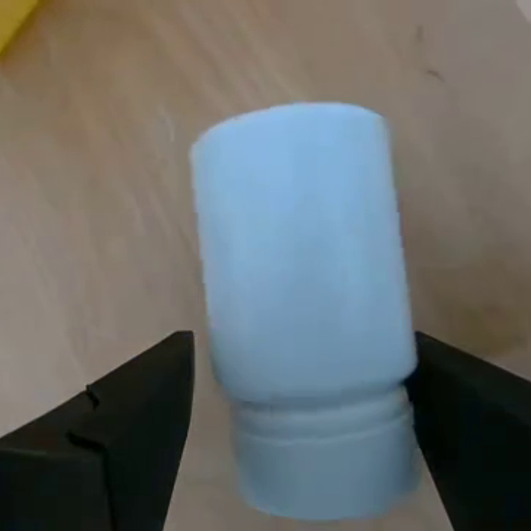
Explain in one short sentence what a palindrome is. A palindrome is a word or phrase that reads the same forwards and backwards.
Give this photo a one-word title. Grasp
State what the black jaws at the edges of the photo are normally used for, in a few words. gripping and holding objects
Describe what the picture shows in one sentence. A plain white cylindrical object, which looks like a small bottle, is between two black gripper jaws above a light wood-grain surface.
Work out how far the gripper fingertips are from the small white cylindrical pill bottle seen at (306, 295). 35 millimeters
